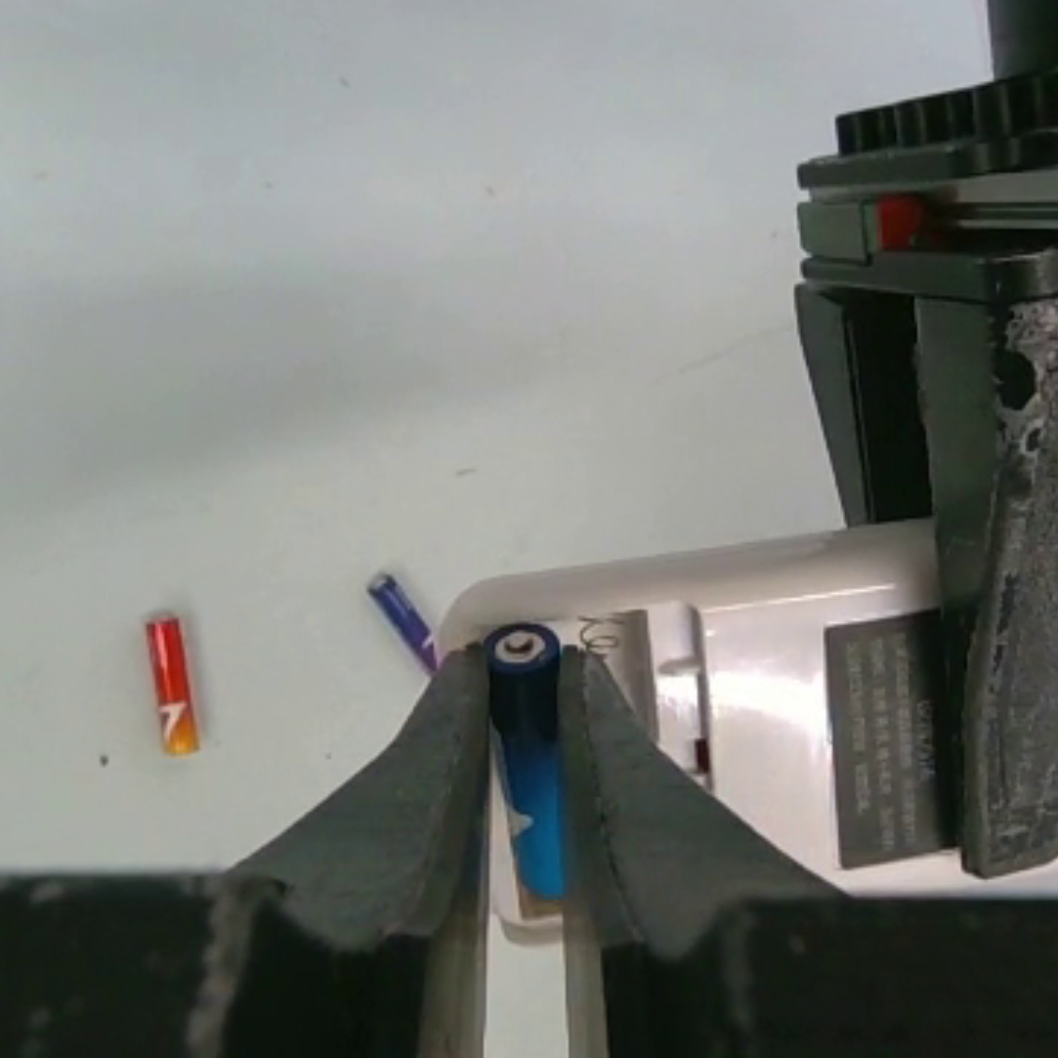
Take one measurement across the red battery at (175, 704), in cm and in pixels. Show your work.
True span: about 4.4 cm
Edge pixels: (162, 616), (183, 755)
Apparent span = sqrt((183 - 162)^2 + (755 - 616)^2) = 141 px
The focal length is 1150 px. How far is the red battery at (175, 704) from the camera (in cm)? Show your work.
Distance = focal length * true span / apparent span = 1150 * 4.4 / 141 = 35.9 cm
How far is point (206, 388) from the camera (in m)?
0.379
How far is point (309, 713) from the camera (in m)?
0.393
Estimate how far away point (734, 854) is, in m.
0.081
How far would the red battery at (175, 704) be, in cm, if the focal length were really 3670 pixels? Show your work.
Distance = focal length * true span / apparent span = 3670 * 4.4 / 141 = 114.5 cm
